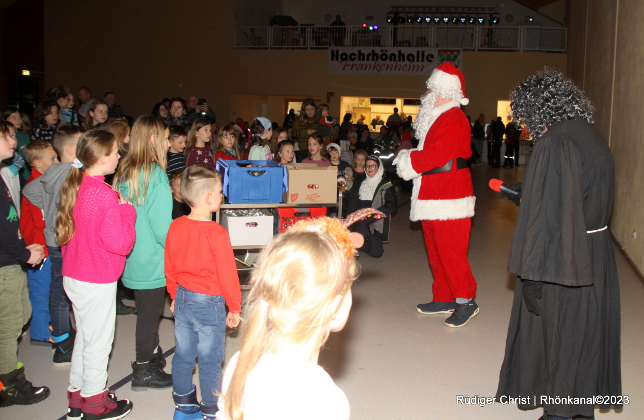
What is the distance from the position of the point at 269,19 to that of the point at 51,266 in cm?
1854

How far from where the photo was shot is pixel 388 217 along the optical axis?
585 cm

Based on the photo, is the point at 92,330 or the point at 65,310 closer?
the point at 92,330

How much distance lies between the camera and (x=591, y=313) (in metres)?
2.25

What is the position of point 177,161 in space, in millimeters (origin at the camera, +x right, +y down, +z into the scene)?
(-1427, -480, 4594)

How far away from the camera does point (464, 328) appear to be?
3729 mm

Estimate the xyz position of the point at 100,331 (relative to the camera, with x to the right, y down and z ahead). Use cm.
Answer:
(-113, 62, 237)

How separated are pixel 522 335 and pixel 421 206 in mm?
1507

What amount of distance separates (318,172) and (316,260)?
320 centimetres

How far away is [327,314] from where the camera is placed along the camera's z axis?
1209 mm

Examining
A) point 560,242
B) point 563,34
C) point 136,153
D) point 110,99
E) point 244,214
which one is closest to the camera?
point 560,242

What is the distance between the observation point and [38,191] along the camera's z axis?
3.13m

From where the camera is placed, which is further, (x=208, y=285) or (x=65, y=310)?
(x=65, y=310)

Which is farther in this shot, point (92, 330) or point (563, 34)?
point (563, 34)

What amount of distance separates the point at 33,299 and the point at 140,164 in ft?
4.81

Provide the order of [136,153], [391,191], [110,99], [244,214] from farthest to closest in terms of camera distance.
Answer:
1. [110,99]
2. [391,191]
3. [244,214]
4. [136,153]

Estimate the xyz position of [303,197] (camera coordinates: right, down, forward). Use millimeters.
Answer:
(-171, -119, 4344)

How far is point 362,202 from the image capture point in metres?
5.86

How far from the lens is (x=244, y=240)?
4332 mm

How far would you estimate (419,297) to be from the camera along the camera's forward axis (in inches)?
173

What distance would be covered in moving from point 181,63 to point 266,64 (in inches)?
128

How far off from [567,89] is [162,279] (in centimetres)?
242

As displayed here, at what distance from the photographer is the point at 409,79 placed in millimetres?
16078
